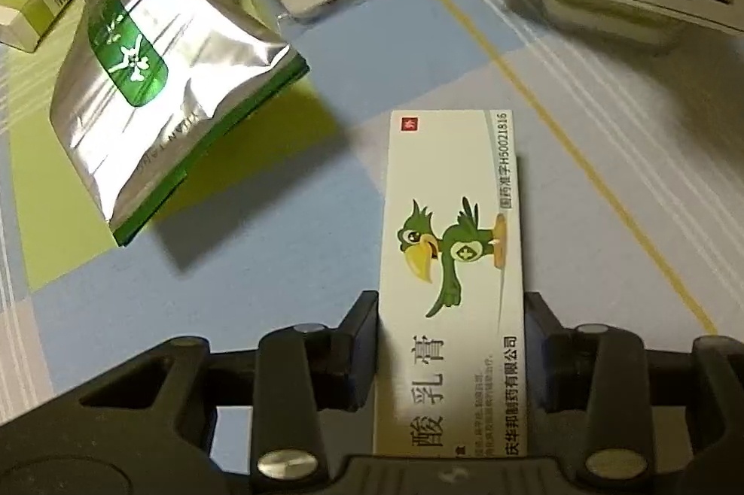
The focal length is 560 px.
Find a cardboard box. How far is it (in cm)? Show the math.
Location: (449, 368)
Endpoints: (379, 283), (522, 283)
Span in the image = 522 − 379 = 143 px
Physical span ≈ 3.6 cm
Depth = focal length × physical span ÷ span in the image = 560 × 3.6 ÷ 143 = 14.1 cm
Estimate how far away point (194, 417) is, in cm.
7.6
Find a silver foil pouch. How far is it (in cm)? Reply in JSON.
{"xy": [164, 66], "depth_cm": 16.2}
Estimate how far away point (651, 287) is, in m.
0.181
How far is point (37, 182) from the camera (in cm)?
20.0
